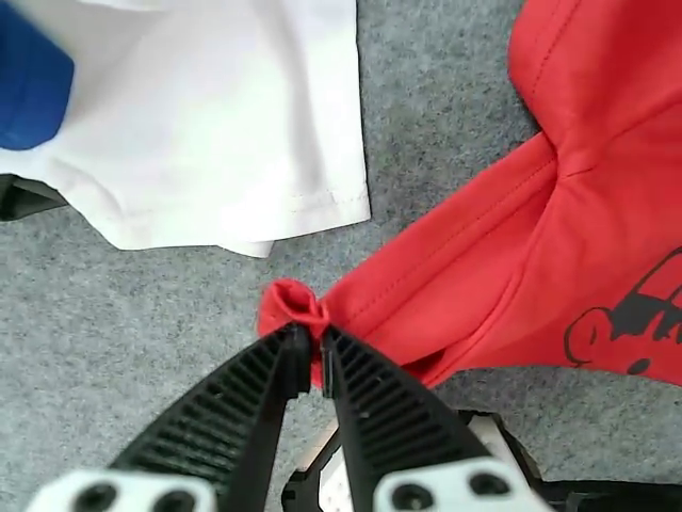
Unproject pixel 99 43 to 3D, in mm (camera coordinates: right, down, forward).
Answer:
(-67, -61, 142)

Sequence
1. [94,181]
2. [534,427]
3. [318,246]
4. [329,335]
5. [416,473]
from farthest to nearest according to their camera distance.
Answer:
[534,427] → [318,246] → [94,181] → [329,335] → [416,473]

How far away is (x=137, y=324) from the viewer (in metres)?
0.234

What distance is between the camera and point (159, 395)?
0.814ft

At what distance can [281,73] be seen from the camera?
0.184 m

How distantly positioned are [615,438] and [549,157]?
159 mm

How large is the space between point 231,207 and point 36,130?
0.067 metres

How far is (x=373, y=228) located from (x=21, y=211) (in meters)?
0.154

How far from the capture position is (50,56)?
130 mm

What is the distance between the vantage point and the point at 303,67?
189 millimetres

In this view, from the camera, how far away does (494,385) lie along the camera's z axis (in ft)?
0.772

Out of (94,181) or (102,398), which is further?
(102,398)

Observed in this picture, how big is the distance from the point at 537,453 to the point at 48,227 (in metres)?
0.262

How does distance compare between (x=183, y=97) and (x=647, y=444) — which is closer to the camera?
(x=183, y=97)

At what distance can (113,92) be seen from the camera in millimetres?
153

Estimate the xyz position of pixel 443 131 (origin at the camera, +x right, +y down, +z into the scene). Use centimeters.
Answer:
(4.6, -4.8, 19.5)

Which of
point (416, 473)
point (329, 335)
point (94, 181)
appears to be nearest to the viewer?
point (416, 473)

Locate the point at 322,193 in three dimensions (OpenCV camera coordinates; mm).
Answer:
(-3, -24, 197)

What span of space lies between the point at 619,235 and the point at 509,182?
0.146ft

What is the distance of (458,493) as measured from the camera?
7.3cm

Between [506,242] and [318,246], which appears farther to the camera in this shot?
[318,246]

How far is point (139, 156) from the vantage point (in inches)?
6.59

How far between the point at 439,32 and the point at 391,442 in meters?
0.154
